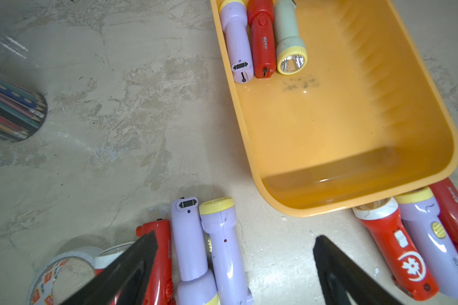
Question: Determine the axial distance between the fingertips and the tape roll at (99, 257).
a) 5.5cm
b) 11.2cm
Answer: a

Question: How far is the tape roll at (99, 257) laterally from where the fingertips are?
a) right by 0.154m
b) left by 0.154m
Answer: b

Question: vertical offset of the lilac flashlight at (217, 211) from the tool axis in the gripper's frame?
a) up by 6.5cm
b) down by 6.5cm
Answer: b

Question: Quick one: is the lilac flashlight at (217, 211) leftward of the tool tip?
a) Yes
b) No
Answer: a

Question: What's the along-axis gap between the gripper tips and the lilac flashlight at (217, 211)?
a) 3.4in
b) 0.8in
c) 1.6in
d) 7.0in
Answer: a

